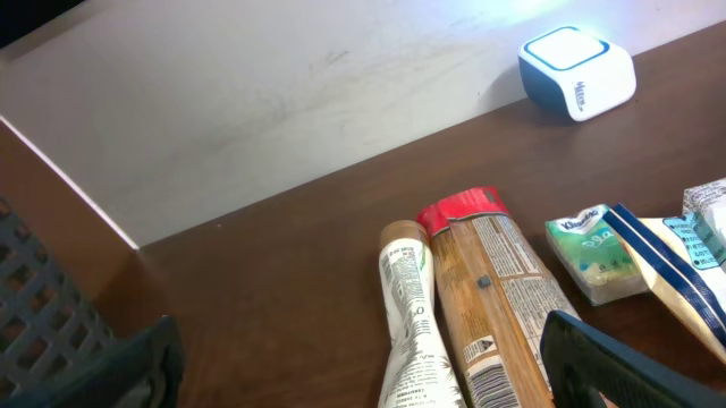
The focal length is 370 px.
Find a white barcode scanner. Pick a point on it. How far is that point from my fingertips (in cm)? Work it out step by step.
Where the fingertips would meet: pixel (360, 335), depth: about 9.5 cm
White barcode scanner: pixel (575, 68), depth: about 44.2 cm
Forward = object depth - fingertip depth = 44.2 - 9.5 = 34.7 cm
Right of the fingertips: about 25.7 cm
Down from the fingertips: about -19.9 cm
Total distance = sqrt(forward^2 + right^2 + down^2) = sqrt(34.7^2 + 25.7^2 + (-19.9)^2) = 47.5 cm
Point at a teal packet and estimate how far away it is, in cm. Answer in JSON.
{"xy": [593, 255], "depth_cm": 26.0}
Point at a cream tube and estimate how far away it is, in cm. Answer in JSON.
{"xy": [420, 380], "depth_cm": 22.0}
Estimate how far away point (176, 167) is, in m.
0.655
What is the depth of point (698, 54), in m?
0.481
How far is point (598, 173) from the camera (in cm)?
36.9
